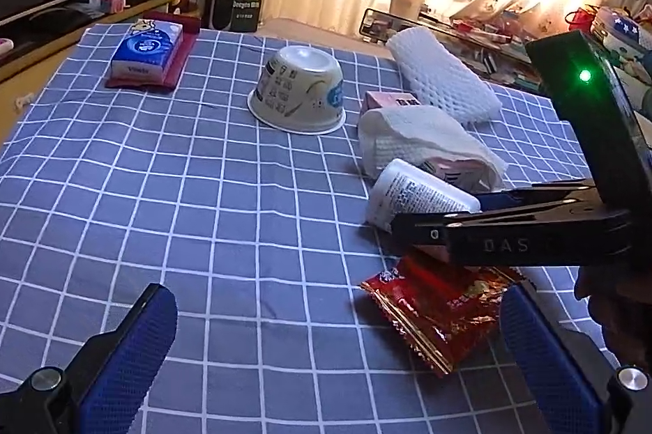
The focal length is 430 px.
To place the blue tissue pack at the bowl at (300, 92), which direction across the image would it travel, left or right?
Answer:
right
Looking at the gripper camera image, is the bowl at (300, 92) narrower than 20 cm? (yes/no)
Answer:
yes
